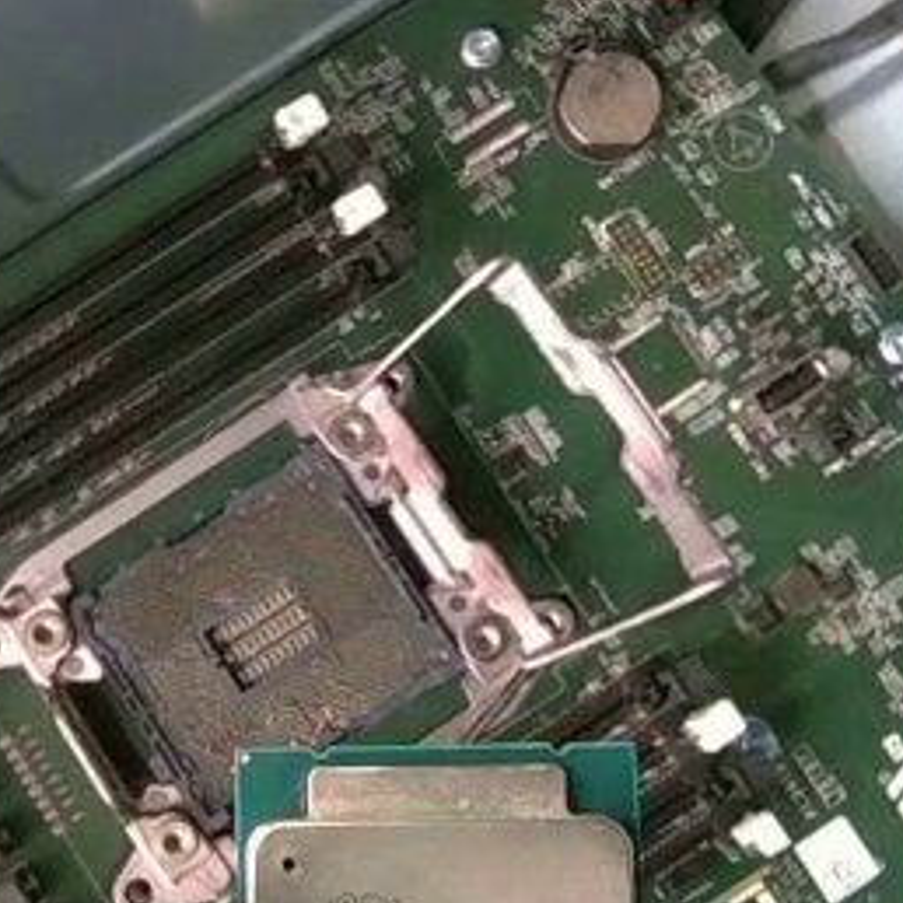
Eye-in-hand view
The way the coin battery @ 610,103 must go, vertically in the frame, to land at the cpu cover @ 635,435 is down.
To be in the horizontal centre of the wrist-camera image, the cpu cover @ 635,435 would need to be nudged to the left.
